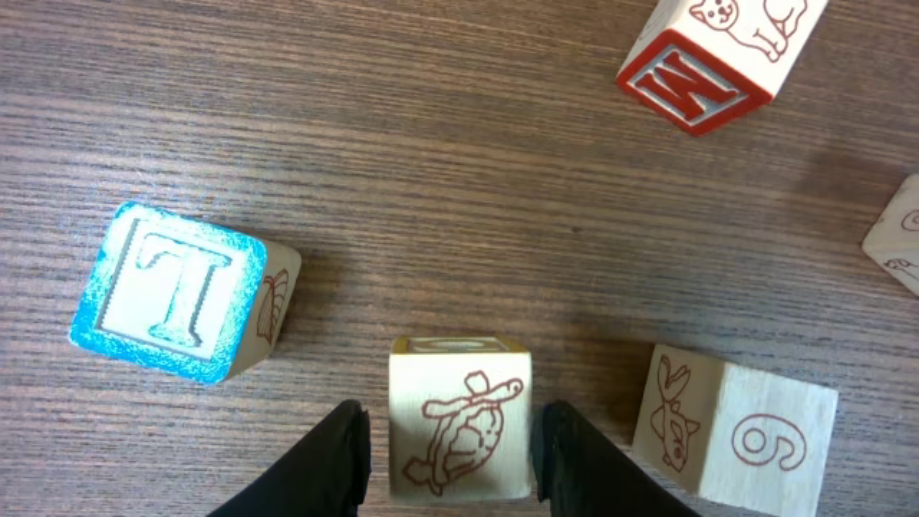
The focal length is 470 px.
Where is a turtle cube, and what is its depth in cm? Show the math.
Pixel: (460, 440)
Edge pixels: (389, 420), (530, 420)
Size in the image = 530 - 389 = 141 px
Real size ~ 2.8 cm
Distance = focal length * real size / size in the image = 470 * 2.8 / 141 = 9.3 cm
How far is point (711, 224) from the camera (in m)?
0.129
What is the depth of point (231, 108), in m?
0.117
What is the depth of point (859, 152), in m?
0.136
